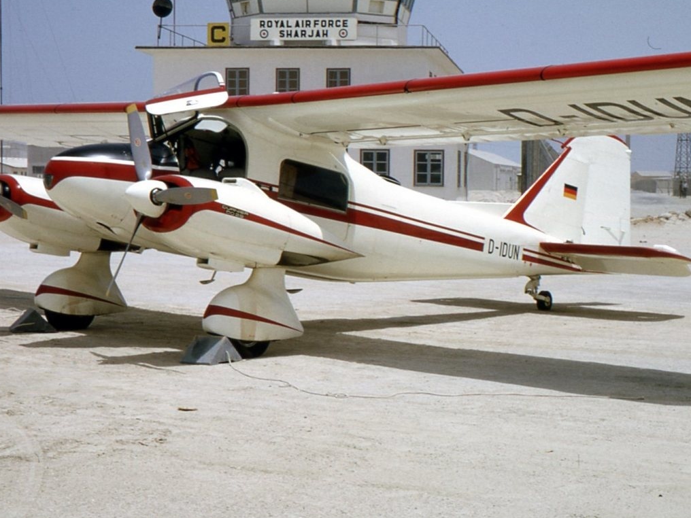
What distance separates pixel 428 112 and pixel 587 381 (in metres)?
3.08

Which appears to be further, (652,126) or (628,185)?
(628,185)

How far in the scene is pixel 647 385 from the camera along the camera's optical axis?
7.71 m

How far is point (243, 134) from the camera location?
933cm

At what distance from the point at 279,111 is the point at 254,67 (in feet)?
92.3

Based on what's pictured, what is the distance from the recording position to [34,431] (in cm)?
556

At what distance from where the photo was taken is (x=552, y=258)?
42.2 feet

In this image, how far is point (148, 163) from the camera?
8.38m

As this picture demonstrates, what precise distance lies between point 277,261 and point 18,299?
18.3 ft

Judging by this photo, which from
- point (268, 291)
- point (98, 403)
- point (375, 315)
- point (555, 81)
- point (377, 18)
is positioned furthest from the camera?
point (377, 18)

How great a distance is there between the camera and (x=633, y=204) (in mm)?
63930

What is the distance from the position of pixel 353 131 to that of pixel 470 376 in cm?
322

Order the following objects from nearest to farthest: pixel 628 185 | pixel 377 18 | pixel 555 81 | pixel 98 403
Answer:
pixel 98 403 → pixel 555 81 → pixel 628 185 → pixel 377 18

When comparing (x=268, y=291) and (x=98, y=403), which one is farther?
(x=268, y=291)

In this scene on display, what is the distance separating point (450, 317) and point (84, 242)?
199 inches

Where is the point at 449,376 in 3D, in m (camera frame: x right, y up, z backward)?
(0.93, -1.05, -8.04)

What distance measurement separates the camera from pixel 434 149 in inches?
1458

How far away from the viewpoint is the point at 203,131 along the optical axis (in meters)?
9.20

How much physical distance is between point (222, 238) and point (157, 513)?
4.59 metres

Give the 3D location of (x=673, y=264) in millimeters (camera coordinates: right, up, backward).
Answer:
(4103, -72, -11343)

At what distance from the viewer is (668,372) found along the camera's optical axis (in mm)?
8366

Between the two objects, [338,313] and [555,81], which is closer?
[555,81]

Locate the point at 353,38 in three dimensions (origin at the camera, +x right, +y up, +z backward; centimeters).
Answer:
(30, 846, -3459)
